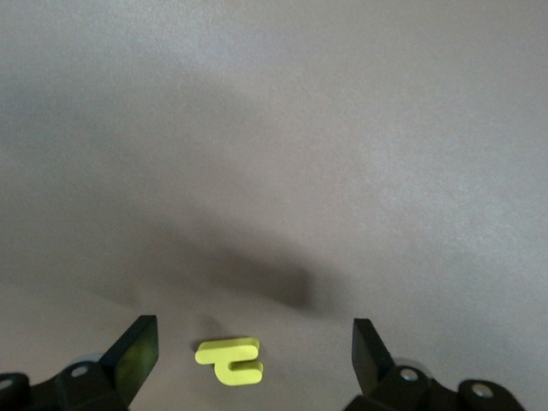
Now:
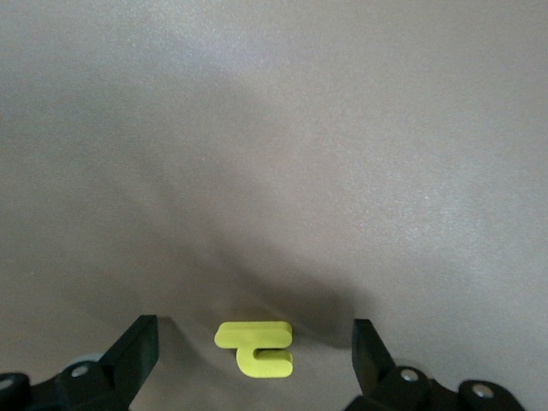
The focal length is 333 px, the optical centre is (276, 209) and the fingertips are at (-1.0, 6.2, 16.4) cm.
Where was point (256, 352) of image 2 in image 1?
[231, 364]
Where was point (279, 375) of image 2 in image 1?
[251, 381]
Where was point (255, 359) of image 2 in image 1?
[230, 370]
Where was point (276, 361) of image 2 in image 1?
[249, 371]
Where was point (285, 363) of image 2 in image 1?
[256, 372]
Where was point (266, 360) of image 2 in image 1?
[240, 371]
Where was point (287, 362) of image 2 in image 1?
[257, 371]
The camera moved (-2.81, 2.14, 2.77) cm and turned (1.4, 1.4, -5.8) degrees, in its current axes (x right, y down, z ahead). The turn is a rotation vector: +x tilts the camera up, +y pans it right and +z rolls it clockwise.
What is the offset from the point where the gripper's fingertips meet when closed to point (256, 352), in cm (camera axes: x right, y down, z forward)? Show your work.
Match in image 1: (231, 364)
Lens distortion: small
With the camera's turn undone = (231, 364) rotated by (-1.4, -1.4, 5.8) degrees = (206, 369)
Shift in x = 206 - 256 = -50 px
Pixels from centre = 206 - 276 = -70 px
Depth = (focal length · move right - pixels from centre · move ahead) / shift = (333 · (-2.81) - (-70) · 2.77) / (-50) = (-935.73 - (-193.9)) / (-50) = -741.83 / (-50) = 14.8 cm
Right of the camera = (x - centre x) · depth / focal length = (256 - 276) · 14.8 / 333 = -0.9 cm
Down from the camera = (y - centre y) · depth / focal length = (352 - 209) · 14.8 / 333 = 6.4 cm
Offset = (right, down, depth) - fingertips = (-0.9, 6.4, 14.8) - (-1.0, 6.2, 16.4) = (0.1, 0.2, -1.6) cm
Between the fingers? yes
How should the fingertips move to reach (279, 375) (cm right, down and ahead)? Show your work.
Match in image 1: (251, 381)
Lens distortion: small
With the camera's turn undone = (251, 381) rotated by (-1.4, -1.4, 5.8) degrees = (224, 388)
Shift in x = 224 - 279 = -55 px
Pixels from centre = 224 - 276 = -52 px
Depth = (focal length · move right - pixels from centre · move ahead) / shift = (333 · (-2.81) - (-52) · 2.77) / (-55) = (-935.73 - (-144.04)) / (-55) = -791.69 / (-55) = 14.4 cm
Right of the camera = (x - centre x) · depth / focal length = (279 - 276) · 14.4 / 333 = 0.1 cm
Down from the camera = (y - centre y) · depth / focal length = (375 - 209) · 14.4 / 333 = 7.2 cm
Offset = (right, down, depth) - fingertips = (0.1, 7.2, 14.4) - (-1.0, 6.2, 16.4) = (1.1, 1.0, -2.0) cm
Between the fingers? yes
